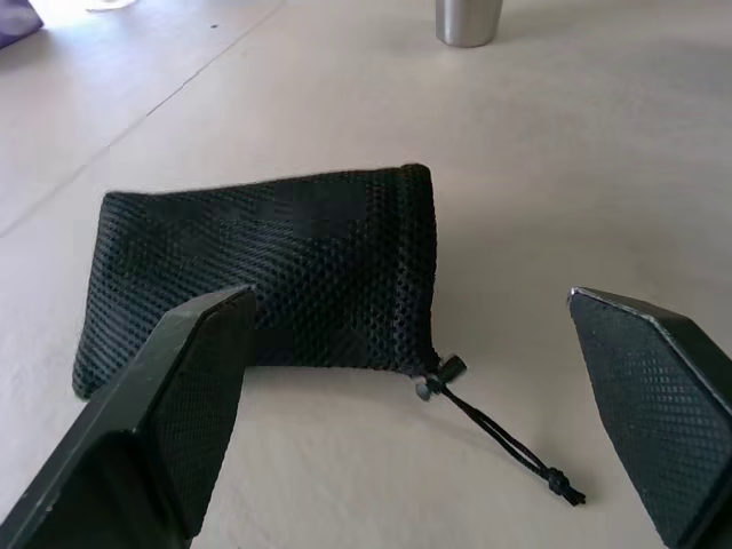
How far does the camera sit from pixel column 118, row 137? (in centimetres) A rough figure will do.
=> In this image, the depth of pixel column 118, row 137 is roughly 29 centimetres.
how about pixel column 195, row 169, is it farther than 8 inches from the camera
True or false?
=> true
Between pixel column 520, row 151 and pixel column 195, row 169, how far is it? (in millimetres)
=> The distance of pixel column 195, row 169 from pixel column 520, row 151 is about 178 millimetres.
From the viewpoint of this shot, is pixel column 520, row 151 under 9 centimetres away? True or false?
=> false
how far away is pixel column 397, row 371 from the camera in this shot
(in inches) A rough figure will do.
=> Pixel column 397, row 371 appears at a camera distance of 6 inches.
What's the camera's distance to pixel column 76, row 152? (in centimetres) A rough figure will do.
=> The depth of pixel column 76, row 152 is 28 centimetres.
